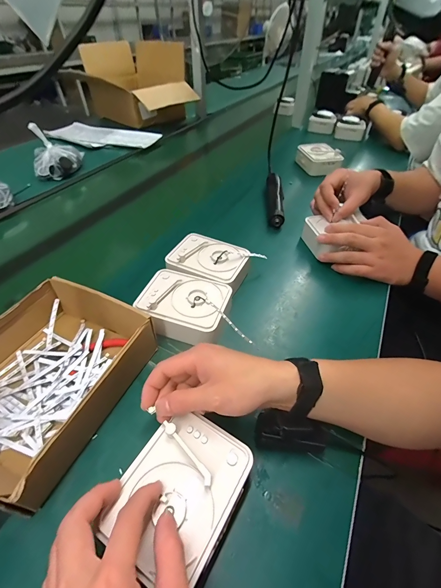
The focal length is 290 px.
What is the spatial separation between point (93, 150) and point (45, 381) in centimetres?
92.5

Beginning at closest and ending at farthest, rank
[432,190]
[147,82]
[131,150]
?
[432,190] < [131,150] < [147,82]

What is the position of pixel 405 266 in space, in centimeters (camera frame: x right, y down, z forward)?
(31.9, -4.8, 49.2)

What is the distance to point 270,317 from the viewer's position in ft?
1.491

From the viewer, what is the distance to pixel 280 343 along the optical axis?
0.430 metres

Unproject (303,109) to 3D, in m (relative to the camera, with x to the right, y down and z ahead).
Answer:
(0.321, -0.710, 1.098)

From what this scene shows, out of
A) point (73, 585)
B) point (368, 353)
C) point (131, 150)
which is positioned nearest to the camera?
point (73, 585)

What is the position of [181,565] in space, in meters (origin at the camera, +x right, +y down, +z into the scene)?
(-0.028, 0.192, 0.202)

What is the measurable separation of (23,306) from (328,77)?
5.027 ft

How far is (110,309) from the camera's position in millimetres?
387

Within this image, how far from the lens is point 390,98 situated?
155.1 centimetres

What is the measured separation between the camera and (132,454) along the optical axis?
31.4 cm

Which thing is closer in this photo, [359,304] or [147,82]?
[359,304]

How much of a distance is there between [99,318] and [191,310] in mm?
138

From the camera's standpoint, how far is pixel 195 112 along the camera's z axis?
49.27 inches

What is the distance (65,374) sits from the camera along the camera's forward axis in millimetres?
360

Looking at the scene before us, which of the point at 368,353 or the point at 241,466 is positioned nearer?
the point at 241,466

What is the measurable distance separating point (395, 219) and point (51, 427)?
79.1cm

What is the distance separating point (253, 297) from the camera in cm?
47.7

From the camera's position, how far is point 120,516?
20.7 cm

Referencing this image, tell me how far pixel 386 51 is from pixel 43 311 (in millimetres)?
1383

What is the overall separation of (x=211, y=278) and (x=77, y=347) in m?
0.211

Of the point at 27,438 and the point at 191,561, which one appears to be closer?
the point at 191,561
